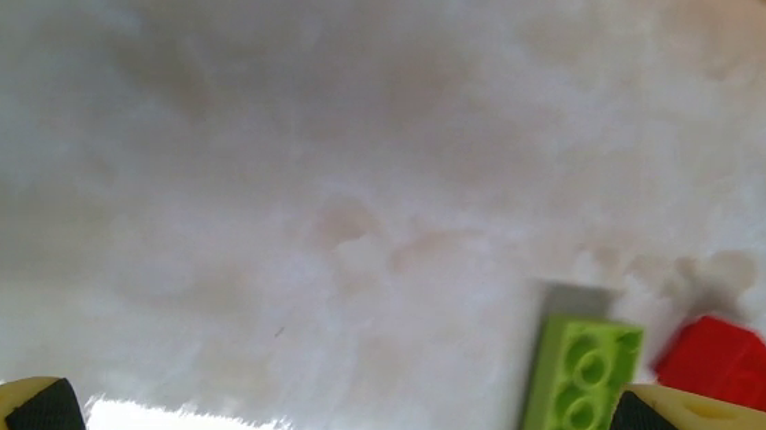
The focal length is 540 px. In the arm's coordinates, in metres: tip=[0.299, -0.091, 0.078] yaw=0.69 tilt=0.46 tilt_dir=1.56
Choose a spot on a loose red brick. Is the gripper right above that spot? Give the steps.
Loose red brick: pixel (721, 363)
Spot straight below the gripper: (272, 305)
Error right in the image ≈ 0.147 m
Error up in the image ≈ -0.026 m
Image right, in the arm's axes = (cos(yaw), sin(yaw)) = (cos(0.69), sin(0.69)) = (0.771, 0.637)
Image up, in the arm's axes = (-sin(yaw), cos(yaw)) = (-0.637, 0.771)
Move = error right × image right + error up × image up = 0.147 × (0.771, 0.637) + (-0.026) × (-0.637, 0.771) = (0.130, 0.074) m
Goal = tip + move = (0.299, -0.091) + (0.130, 0.074) = (0.429, -0.017) m
Distance to move = √(0.130² + 0.074²) = 0.150 m
Lined up (within 0.02 m)? 0.150 ≥ 0.02, so no
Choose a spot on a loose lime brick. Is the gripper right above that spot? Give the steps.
Loose lime brick: pixel (577, 410)
Spot straight below the gripper: (272, 305)
Error right in the image ≈ 0.101 m
Error up in the image ≈ -0.042 m
Image right, in the arm's axes = (cos(yaw), sin(yaw)) = (cos(0.69), sin(0.69)) = (0.771, 0.637)
Image up, in the arm's axes = (-sin(yaw), cos(yaw)) = (-0.637, 0.771)
Move = error right × image right + error up × image up = 0.101 × (0.771, 0.637) + (-0.042) × (-0.637, 0.771) = (0.105, 0.032) m
Goal = tip + move = (0.299, -0.091) + (0.105, 0.032) = (0.404, -0.059) m
Distance to move = √(0.105² + 0.032²) = 0.110 m
Lined up (within 0.02 m)? 0.110 ≥ 0.02, so no
